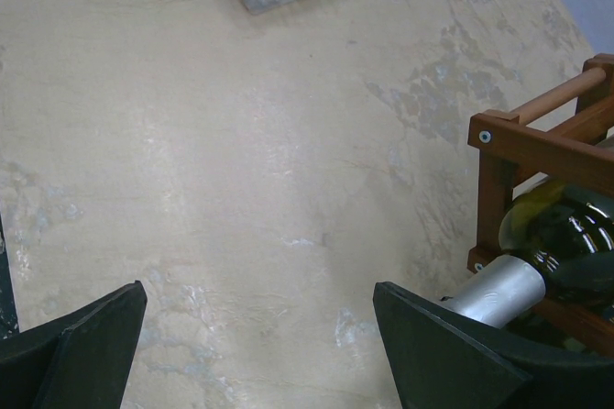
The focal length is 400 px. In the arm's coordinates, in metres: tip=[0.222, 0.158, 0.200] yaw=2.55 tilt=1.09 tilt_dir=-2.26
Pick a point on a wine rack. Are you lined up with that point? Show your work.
Wine rack: at (524, 151)
Going straight down, the gripper lands at: (216, 317)
Error right in the image ≈ 0.154 m
Error up in the image ≈ 0.079 m
Image right, in the arm's axes = (cos(yaw), sin(yaw)) = (cos(2.55), sin(2.55)) = (-0.830, 0.558)
Image up, in the arm's axes = (-sin(yaw), cos(yaw)) = (-0.558, -0.830)
Move = error right · image right + error up · image up = 0.154 · (-0.830, 0.558) + 0.079 · (-0.558, -0.830) = (-0.172, 0.020) m
Target = tip + move = (0.222, 0.158) + (-0.172, 0.020) = (0.050, 0.178) m
Distance to move = √((-0.172)² + 0.020²) = 0.173 m
Lined up (within 0.02 m)? 0.173 ≥ 0.02, so no
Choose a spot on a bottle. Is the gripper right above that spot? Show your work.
Bottle: at (573, 234)
Going straight down, the gripper lands at: (216, 317)
Error right in the image ≈ 0.178 m
Error up in the image ≈ 0.035 m
Image right, in the arm's axes = (cos(yaw), sin(yaw)) = (cos(2.55), sin(2.55)) = (-0.830, 0.558)
Image up, in the arm's axes = (-sin(yaw), cos(yaw)) = (-0.558, -0.830)
Move = error right · image right + error up · image up = 0.178 · (-0.830, 0.558) + 0.035 · (-0.558, -0.830) = (-0.167, 0.070) m
Target = tip + move = (0.222, 0.158) + (-0.167, 0.070) = (0.055, 0.228) m
Distance to move = √((-0.167)² + 0.070²) = 0.181 m
Lined up (within 0.02 m)? 0.181 ≥ 0.02, so no
